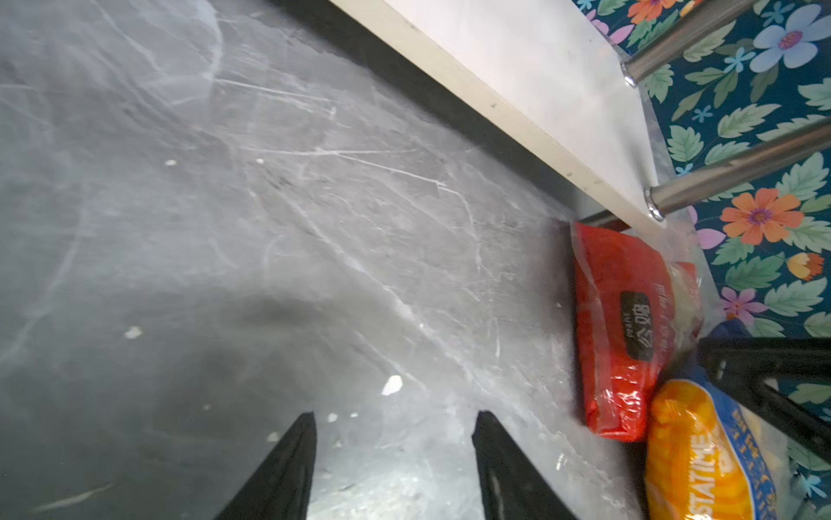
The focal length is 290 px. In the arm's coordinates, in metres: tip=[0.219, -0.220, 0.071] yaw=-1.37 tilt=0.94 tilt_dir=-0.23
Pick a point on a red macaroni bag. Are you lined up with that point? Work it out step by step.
Red macaroni bag: at (639, 309)
Going straight down, the gripper lands at: (334, 414)
Error right in the picture ≈ 0.228 m
Error up in the picture ≈ 0.062 m
Picture right, in the arm's axes = (cos(yaw), sin(yaw)) = (cos(-1.37), sin(-1.37)) = (0.199, -0.980)
Picture up, in the arm's axes = (-sin(yaw), cos(yaw)) = (0.980, 0.199)
Move = error right × picture right + error up × picture up = 0.228 × (0.199, -0.980) + 0.062 × (0.980, 0.199) = (0.106, -0.211) m
New position = tip + move = (0.219, -0.220) + (0.106, -0.211) = (0.325, -0.431) m
Distance to move = √(0.106² + (-0.211)²) = 0.236 m
Lined up (within 0.02 m)? 0.236 ≥ 0.02, so no
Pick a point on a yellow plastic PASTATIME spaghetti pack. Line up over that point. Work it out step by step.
Yellow plastic PASTATIME spaghetti pack: at (708, 473)
Going straight down, the gripper lands at: (334, 414)
Error right in the picture ≈ 0.246 m
Error up in the picture ≈ -0.043 m
Picture right, in the arm's axes = (cos(yaw), sin(yaw)) = (cos(-1.37), sin(-1.37)) = (0.199, -0.980)
Picture up, in the arm's axes = (-sin(yaw), cos(yaw)) = (0.980, 0.199)
Move = error right × picture right + error up × picture up = 0.246 × (0.199, -0.980) + (-0.043) × (0.980, 0.199) = (0.007, -0.250) m
New position = tip + move = (0.219, -0.220) + (0.007, -0.250) = (0.226, -0.470) m
Distance to move = √(0.007² + (-0.250)²) = 0.250 m
Lined up to begin with (within 0.02 m)? 0.250 ≥ 0.02, so no
